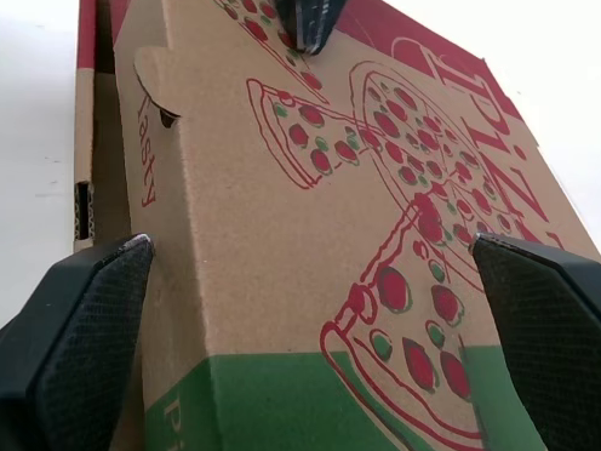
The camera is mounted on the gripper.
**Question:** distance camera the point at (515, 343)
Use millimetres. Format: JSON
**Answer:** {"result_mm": 93}

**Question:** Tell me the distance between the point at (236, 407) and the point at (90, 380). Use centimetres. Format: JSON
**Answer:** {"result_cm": 2.2}

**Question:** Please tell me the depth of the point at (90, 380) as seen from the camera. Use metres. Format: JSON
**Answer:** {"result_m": 0.070}

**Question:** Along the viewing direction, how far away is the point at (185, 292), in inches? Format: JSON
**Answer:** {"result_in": 3.3}

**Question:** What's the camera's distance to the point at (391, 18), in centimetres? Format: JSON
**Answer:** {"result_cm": 22.2}

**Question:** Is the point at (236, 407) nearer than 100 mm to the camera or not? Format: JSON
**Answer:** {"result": true}

